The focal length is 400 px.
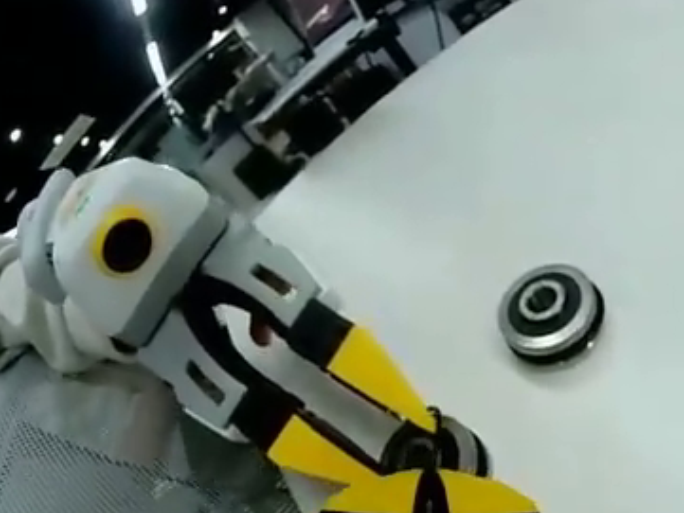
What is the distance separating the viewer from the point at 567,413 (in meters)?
0.122

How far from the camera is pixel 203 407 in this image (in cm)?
15.3

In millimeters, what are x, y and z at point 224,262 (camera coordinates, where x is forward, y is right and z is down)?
(176, -54, 2)

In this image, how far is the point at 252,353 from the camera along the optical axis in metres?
0.319

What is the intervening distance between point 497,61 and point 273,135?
3.979 metres

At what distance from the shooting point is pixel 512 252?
19.8 cm

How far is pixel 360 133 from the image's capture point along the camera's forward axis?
0.549 m

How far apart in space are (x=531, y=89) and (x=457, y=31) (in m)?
1.906

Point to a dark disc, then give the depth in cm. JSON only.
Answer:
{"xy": [554, 311], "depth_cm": 13.3}

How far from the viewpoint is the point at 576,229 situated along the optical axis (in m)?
0.177

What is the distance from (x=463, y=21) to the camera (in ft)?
5.979

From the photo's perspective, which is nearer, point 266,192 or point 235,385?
point 235,385

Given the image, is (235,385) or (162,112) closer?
(235,385)

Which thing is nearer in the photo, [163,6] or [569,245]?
[569,245]

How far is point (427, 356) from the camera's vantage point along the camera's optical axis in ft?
0.626

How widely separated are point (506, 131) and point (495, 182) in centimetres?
7.0

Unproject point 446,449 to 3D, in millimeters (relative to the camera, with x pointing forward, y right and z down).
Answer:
(126, 34, 68)

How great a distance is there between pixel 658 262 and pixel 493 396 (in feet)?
0.307
